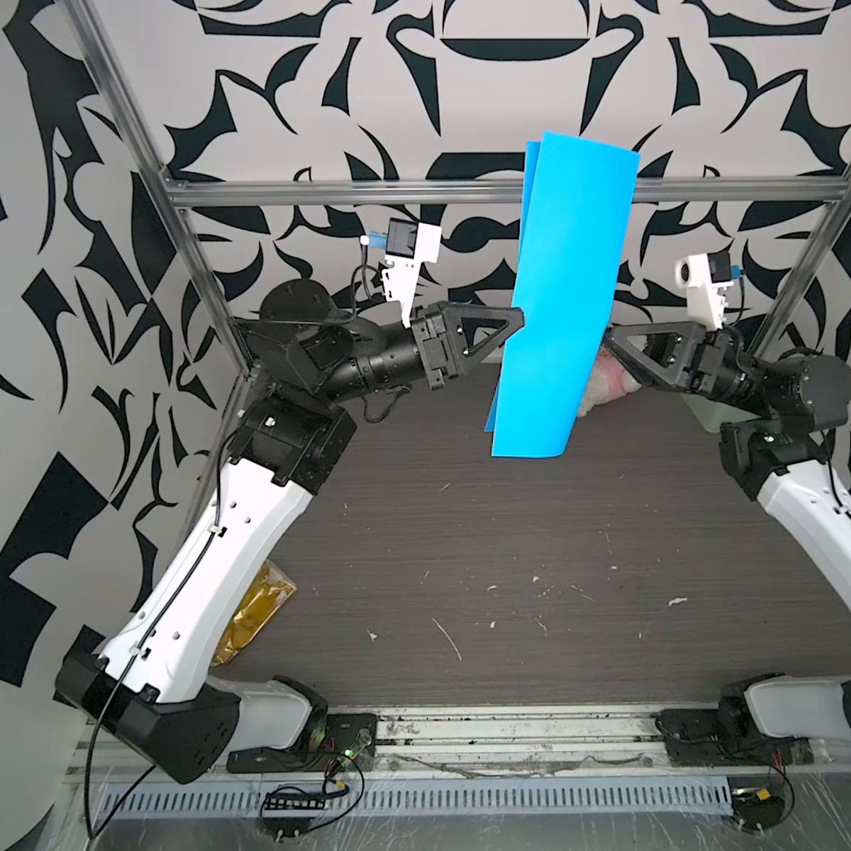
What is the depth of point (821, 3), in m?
0.750
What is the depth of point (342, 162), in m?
0.909
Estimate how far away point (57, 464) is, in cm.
72.4
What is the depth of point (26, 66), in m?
0.662
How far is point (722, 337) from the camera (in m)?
0.507
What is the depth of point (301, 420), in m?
0.456
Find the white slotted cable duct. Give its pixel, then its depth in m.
(133, 805), 0.707 m
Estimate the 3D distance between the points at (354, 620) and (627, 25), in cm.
98.3
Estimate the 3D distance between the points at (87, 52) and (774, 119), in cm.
103.3
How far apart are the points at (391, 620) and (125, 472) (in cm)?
48.8
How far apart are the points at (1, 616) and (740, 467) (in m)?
0.842
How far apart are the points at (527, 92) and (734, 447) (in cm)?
62.8
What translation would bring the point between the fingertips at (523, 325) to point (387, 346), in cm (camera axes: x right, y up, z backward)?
-12.3, -2.4, 3.1
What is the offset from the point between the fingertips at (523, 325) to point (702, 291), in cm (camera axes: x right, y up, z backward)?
18.2, 3.8, -3.0
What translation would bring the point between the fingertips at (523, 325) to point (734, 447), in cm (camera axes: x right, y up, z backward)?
22.3, -11.9, -4.9
